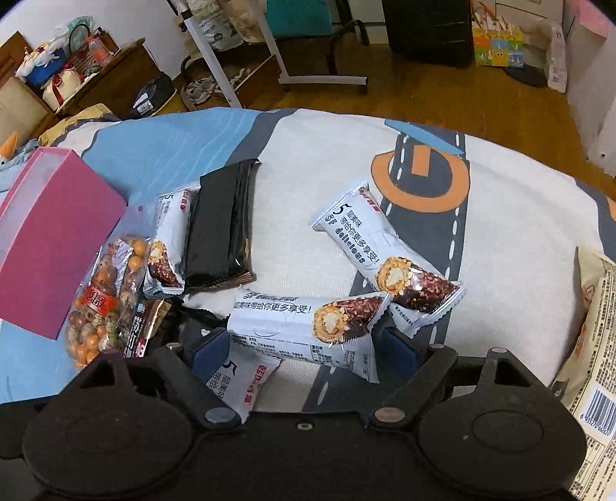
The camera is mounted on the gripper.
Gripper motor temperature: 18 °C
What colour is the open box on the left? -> The box is pink.
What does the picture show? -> A black gripper is over several packaged snacks lying on a patterned sheet, with a pink box to the left and a wooden floor behind.
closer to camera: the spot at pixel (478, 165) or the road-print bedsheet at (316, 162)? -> spot at pixel (478, 165)
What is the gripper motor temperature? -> 18 °C
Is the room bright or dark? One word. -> Bright
